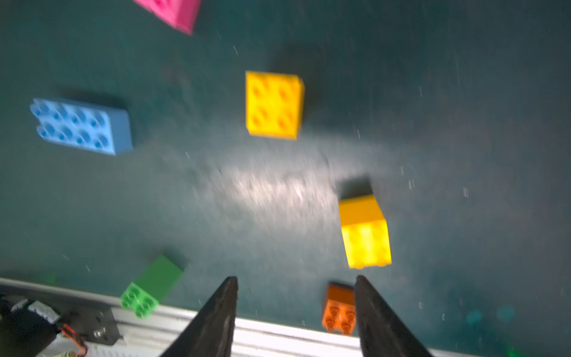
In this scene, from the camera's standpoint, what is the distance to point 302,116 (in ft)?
0.53

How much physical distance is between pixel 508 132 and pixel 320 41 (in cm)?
15.2

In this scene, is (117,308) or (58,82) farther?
(117,308)

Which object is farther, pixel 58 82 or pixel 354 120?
pixel 58 82

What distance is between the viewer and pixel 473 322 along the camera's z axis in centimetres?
20.7

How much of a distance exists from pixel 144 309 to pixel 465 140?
0.33m

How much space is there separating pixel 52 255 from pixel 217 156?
274 millimetres

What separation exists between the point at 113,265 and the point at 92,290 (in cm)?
6.4

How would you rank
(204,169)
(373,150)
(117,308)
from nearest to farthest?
(373,150) → (204,169) → (117,308)

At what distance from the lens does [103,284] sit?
26.2 centimetres

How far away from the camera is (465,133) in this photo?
0.497ft

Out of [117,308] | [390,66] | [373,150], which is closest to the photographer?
[390,66]

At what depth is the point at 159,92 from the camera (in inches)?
6.76

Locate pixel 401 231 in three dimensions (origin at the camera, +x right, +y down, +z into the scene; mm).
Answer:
(103, 49, 185)

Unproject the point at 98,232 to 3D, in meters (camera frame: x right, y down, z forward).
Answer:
(-0.224, 0.062, 0.234)

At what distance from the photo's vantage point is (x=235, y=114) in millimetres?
170

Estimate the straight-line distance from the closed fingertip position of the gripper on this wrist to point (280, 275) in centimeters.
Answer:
13.5

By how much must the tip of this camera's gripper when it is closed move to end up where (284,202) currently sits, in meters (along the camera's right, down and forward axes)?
(-0.005, -0.027, 0.095)

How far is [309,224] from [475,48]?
0.17 m

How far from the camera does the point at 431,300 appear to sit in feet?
0.67

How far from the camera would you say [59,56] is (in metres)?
0.17

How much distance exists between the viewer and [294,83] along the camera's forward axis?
12.0 cm

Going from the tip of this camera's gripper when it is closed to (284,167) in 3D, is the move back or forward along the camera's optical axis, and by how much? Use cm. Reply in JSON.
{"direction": "forward", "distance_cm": 8.4}

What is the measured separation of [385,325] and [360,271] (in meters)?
0.15

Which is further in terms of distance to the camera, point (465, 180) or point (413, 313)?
point (413, 313)

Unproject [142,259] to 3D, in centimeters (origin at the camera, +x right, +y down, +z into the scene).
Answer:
(-17.7, 9.4, 23.9)

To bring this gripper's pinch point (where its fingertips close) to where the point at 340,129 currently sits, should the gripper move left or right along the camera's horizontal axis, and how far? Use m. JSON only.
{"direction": "right", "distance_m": 0.040}
